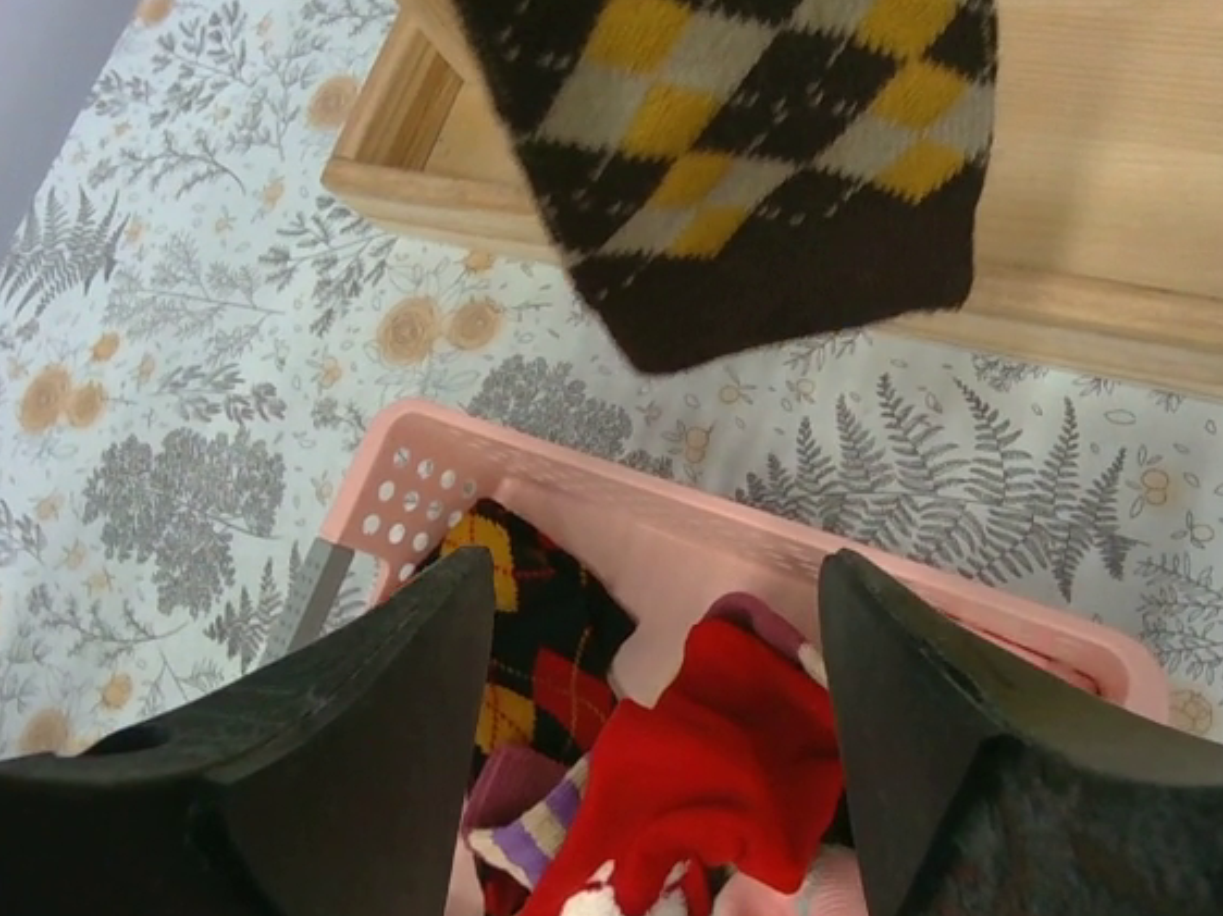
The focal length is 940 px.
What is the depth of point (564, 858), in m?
0.299
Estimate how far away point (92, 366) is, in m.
0.588
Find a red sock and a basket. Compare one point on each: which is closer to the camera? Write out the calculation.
Red sock: at (717, 771), depth ≈ 27.5 cm
Basket: at (429, 464), depth ≈ 40.0 cm
Depths: 27.5 < 40.0
Closer to the camera: red sock
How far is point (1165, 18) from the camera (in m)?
0.388
